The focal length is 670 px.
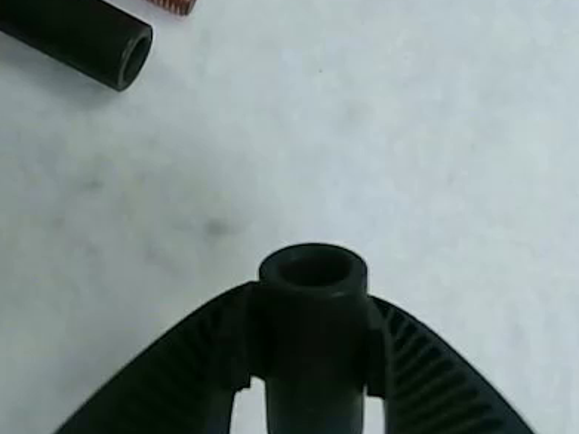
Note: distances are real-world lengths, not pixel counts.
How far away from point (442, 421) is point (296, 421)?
0.115ft

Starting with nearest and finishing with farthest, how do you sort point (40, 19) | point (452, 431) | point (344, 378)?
point (452, 431) < point (344, 378) < point (40, 19)

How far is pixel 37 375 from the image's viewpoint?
0.533 feet

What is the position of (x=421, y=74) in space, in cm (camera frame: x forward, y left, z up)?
(17.7, -3.5, 3.8)

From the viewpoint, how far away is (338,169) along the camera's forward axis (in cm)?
17.2

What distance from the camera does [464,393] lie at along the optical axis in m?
0.100

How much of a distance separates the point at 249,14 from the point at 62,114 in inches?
2.09

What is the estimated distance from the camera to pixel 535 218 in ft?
0.579

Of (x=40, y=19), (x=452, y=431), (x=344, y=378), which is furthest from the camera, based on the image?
(x=40, y=19)

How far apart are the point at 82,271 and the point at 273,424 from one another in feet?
0.216

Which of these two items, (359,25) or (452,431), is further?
(359,25)

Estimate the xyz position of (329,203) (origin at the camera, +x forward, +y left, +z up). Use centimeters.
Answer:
(17.1, -1.0, 0.3)

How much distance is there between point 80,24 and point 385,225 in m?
0.088

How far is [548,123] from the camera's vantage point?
179 millimetres

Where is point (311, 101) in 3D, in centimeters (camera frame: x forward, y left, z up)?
(17.3, -0.6, 3.0)

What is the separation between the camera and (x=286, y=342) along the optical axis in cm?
11.6

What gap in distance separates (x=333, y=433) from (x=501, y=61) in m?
0.111

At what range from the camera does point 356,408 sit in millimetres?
123

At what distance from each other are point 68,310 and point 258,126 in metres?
0.064

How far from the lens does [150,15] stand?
0.171 m

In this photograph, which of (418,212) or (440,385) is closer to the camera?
(440,385)

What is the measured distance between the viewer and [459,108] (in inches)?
6.96

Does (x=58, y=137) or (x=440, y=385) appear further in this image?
(x=58, y=137)
